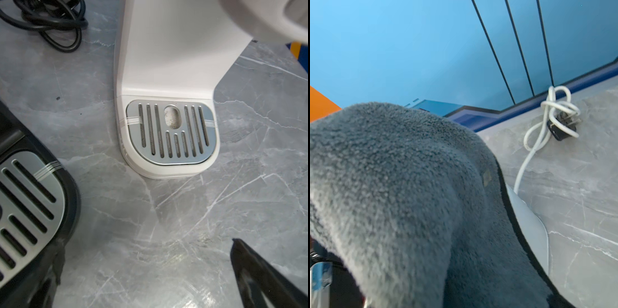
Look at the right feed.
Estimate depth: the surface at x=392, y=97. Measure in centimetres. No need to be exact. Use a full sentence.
The surface at x=392, y=97 appears at a camera distance of 39 centimetres.

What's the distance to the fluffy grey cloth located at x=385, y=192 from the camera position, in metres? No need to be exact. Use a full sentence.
The fluffy grey cloth located at x=385, y=192 lies at roughly 0.05 metres from the camera.

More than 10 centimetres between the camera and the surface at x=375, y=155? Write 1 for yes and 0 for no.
0

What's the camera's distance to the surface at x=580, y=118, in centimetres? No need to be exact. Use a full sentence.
Seen from the camera, the surface at x=580, y=118 lies at a depth of 41 centimetres.

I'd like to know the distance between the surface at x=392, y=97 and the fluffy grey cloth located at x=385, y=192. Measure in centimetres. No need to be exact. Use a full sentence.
The 3D distance between the surface at x=392, y=97 and the fluffy grey cloth located at x=385, y=192 comes to 38 centimetres.

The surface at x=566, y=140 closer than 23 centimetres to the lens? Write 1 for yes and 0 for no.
0

